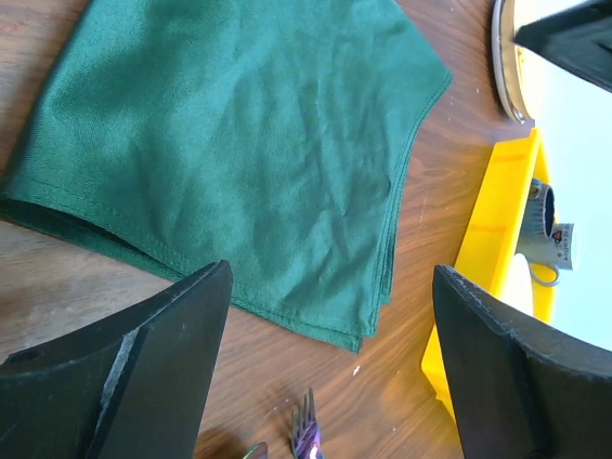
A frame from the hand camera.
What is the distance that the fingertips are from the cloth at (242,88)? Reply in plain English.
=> Distance from the fingertips to the cloth: 124mm.
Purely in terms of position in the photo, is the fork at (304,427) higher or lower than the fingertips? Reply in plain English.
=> The fork at (304,427) is lower in the photo.
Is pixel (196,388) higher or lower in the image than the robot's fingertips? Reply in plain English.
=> In the image, pixel (196,388) appears lower than the robot's fingertips.
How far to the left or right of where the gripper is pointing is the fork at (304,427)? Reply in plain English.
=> The side-to-side move that centers the gripper on the fork at (304,427) is 22mm to the left.
